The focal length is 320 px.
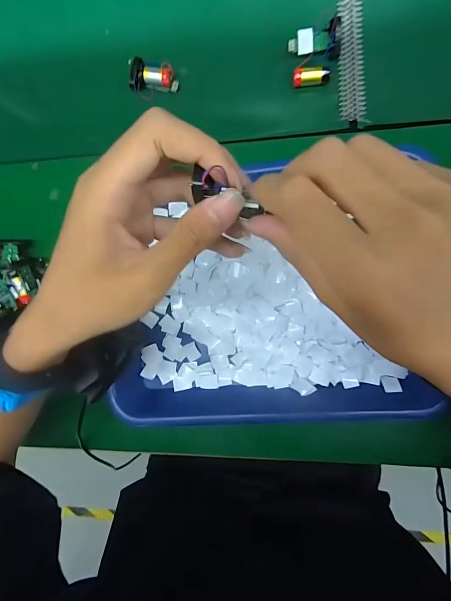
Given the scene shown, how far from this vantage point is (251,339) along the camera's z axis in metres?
0.335

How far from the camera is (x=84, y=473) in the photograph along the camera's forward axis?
0.760 m

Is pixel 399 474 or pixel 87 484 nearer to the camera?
pixel 399 474

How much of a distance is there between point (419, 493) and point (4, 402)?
58.8 cm

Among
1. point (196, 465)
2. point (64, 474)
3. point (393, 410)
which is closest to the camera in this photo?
point (393, 410)

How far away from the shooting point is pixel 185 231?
0.158 m

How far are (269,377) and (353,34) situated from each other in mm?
369

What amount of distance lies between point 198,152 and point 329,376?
0.258 meters

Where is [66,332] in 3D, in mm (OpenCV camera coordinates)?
(-87, 17, 175)

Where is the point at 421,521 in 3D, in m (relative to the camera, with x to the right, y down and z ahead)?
(0.299, 0.336, 0.488)

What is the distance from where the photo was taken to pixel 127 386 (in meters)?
0.346

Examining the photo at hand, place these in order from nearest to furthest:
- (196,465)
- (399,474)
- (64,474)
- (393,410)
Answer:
(393,410) < (196,465) < (399,474) < (64,474)

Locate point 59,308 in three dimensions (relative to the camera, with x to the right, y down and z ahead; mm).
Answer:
(-88, 4, 169)

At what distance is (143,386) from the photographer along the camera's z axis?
352mm

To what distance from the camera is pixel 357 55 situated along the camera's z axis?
337 mm

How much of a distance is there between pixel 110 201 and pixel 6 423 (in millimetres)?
295

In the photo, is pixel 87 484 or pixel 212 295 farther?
pixel 87 484

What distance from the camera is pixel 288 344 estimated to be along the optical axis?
327 millimetres

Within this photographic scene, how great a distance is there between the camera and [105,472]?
0.785 m

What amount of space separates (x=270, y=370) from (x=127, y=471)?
0.653 meters

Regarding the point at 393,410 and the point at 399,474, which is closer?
the point at 393,410

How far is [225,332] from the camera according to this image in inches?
13.36

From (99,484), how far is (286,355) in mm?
691
